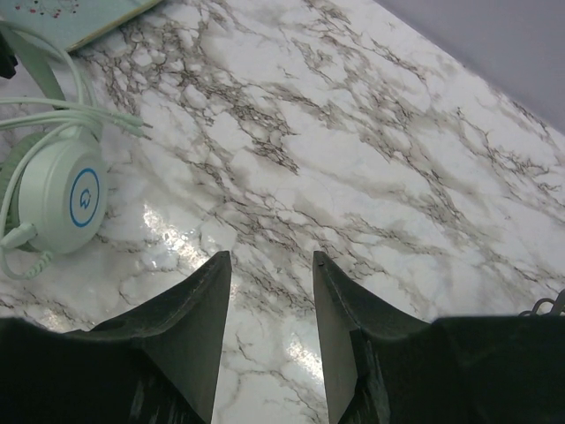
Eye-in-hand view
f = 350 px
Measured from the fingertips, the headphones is 20.4 centimeters away.
